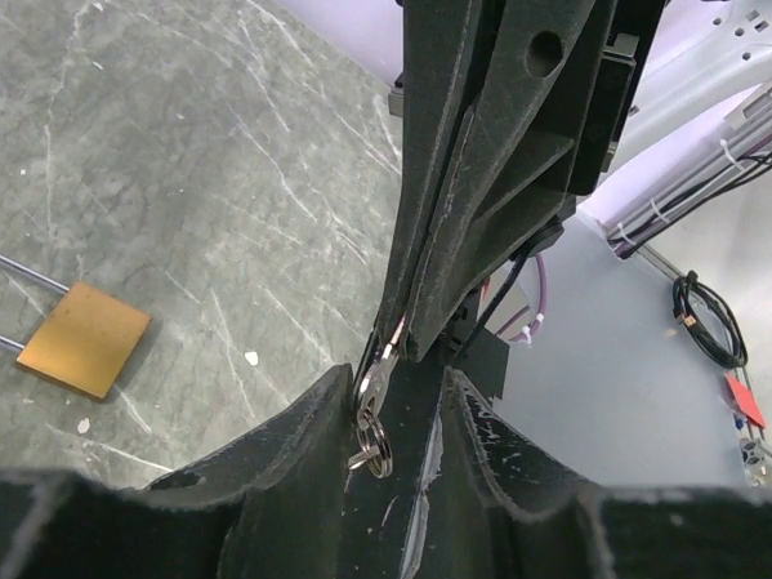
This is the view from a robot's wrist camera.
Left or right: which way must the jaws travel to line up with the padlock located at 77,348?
left
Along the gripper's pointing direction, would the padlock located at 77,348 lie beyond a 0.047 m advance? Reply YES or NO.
YES
